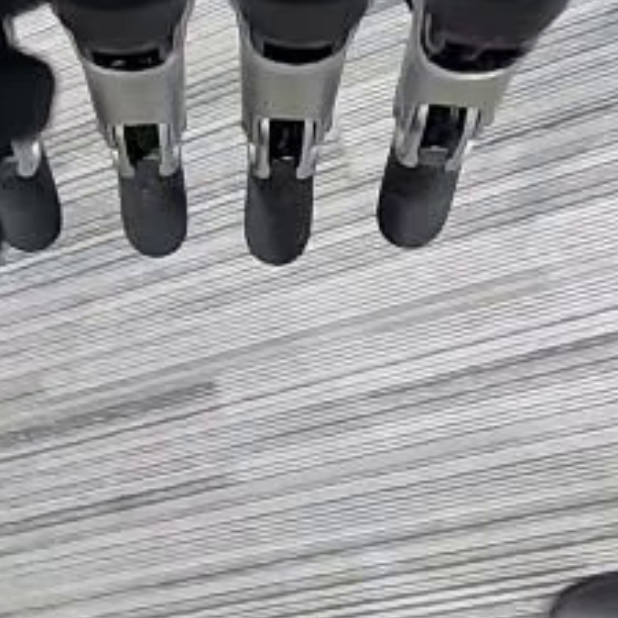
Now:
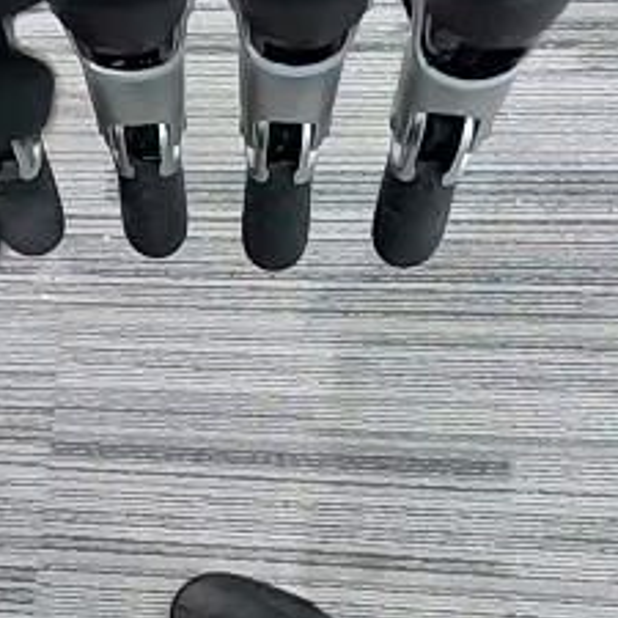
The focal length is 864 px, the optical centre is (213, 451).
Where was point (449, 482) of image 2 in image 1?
[167, 413]
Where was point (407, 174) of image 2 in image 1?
on the gripper
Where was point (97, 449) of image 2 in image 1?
out of view
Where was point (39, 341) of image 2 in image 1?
out of view
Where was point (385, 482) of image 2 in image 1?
[115, 429]
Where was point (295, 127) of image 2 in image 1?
on the gripper
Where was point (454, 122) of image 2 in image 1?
on the gripper
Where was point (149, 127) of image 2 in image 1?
on the gripper
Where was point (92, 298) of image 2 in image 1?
out of view
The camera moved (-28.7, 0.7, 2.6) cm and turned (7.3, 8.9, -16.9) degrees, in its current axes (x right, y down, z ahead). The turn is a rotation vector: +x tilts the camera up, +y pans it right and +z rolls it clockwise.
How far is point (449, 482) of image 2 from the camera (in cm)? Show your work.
In image 1: (167, 413)
Lens distortion: small
Without the rotation = (167, 413) rotated by (-7.3, -8.9, 16.9) degrees = (29, 490)
Parallax in x = 29 - 449 = -420 px
Pixels from centre = 29 - 213 = -184 px
Depth = (focal length · move right - pixels from centre · move ahead) / parallax = (864 · (-28.7) - (-184) · 2.6) / (-420) = (-24796.8 - (-478.4)) / (-420) = -24318.4 / (-420) = 57.9 cm
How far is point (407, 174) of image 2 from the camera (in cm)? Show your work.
In image 1: it moves with the camera, so can't triangulate
Estimated depth ≈ 17.0 cm
